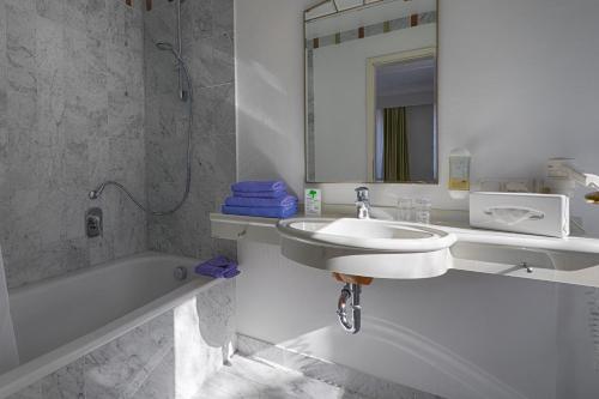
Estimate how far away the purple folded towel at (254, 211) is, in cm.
158.1
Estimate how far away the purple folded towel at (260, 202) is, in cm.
159.4
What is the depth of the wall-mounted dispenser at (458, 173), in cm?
136.0
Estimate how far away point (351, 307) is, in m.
1.302
